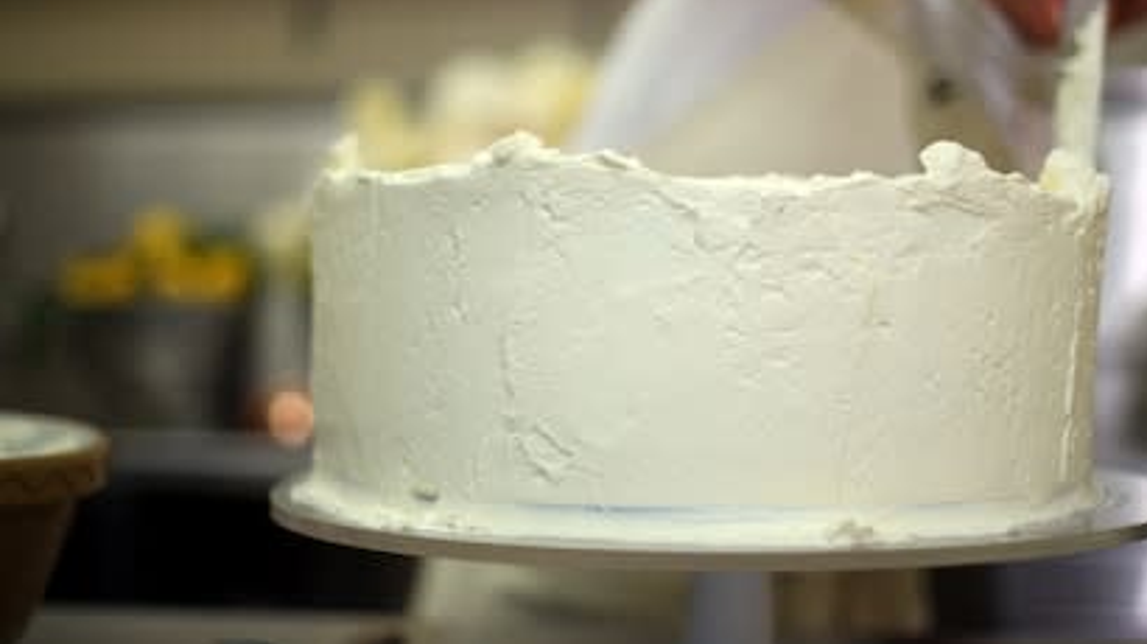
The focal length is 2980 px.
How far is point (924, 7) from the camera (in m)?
1.316
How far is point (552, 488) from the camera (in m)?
1.022
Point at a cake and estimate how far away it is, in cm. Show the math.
Pixel: (703, 348)
Opposite edges: (317, 348), (1095, 348)
Size in the image = 1095 - 317 = 778 px
True size ~ 26.8 cm
Depth = focal length * true size / size in the image = 2980 * 26.8 / 778 = 102.7 cm
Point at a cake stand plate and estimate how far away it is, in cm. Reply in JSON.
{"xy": [784, 555], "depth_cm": 96.8}
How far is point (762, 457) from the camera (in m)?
1.002
